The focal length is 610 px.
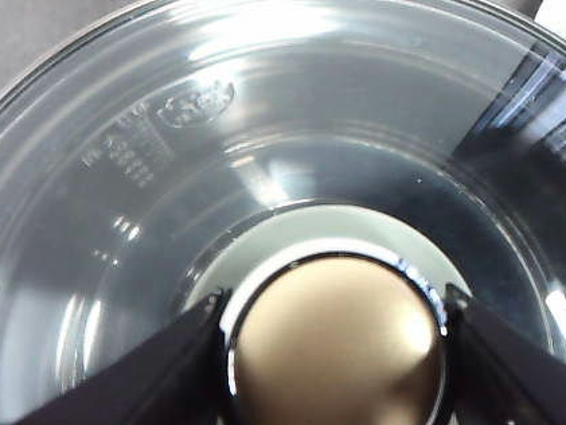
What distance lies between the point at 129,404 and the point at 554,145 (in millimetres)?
135

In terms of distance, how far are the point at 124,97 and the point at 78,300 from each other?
60mm

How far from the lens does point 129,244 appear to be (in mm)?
186

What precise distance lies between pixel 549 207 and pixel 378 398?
100 millimetres

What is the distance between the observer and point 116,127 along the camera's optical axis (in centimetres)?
17.3

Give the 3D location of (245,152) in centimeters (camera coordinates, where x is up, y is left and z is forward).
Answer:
(1.8, 1.1, 18.3)

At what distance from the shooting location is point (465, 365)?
10.6cm

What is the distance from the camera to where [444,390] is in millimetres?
104

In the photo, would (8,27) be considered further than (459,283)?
Yes

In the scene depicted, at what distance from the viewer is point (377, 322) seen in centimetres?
10.3

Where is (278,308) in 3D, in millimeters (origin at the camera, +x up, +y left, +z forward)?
(-16, 1, 105)

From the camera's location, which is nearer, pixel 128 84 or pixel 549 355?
pixel 549 355

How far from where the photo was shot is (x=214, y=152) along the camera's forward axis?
0.598ft

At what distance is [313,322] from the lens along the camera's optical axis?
0.341 feet

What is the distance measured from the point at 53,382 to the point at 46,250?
0.120ft

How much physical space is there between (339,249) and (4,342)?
11.2 cm

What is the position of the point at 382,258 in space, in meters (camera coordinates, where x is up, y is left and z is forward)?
(-0.008, -0.017, 0.105)

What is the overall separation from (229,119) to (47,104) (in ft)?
0.156

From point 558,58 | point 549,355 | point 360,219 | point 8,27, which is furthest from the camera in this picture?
point 8,27

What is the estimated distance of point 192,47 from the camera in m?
0.168

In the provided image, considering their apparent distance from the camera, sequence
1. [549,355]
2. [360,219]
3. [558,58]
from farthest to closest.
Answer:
[558,58]
[360,219]
[549,355]

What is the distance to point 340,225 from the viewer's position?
129 mm
